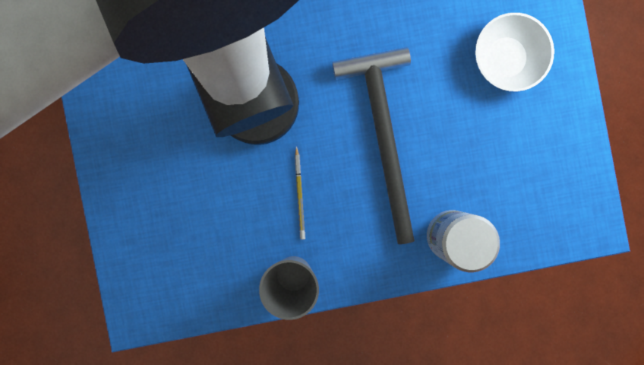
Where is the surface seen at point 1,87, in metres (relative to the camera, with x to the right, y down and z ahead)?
(-0.164, -0.049, 0.279)

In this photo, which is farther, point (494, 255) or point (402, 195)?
point (402, 195)

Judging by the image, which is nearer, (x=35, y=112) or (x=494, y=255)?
(x=35, y=112)

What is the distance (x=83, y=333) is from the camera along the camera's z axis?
1.423 m

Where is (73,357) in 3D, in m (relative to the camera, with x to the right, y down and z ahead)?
(-0.652, 0.459, 1.423)

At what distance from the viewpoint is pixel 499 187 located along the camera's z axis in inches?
31.55

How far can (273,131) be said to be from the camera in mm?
765

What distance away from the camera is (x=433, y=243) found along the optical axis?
2.475 ft

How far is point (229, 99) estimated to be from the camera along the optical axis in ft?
1.746

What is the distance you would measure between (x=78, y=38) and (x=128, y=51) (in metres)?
0.032

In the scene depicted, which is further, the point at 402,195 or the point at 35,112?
the point at 402,195

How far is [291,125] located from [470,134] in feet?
0.868

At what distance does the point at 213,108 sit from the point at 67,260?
3.442 ft

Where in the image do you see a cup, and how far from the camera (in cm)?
(289, 288), 79.8 cm

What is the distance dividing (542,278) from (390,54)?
919mm

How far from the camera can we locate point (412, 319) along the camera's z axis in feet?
4.675

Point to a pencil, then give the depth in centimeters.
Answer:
(299, 195), 79.4 centimeters

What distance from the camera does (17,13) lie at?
0.820ft

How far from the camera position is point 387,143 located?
775 mm

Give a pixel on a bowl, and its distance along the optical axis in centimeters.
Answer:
(514, 52), 79.6 centimeters

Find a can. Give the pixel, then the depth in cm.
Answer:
(463, 240), 69.2 cm
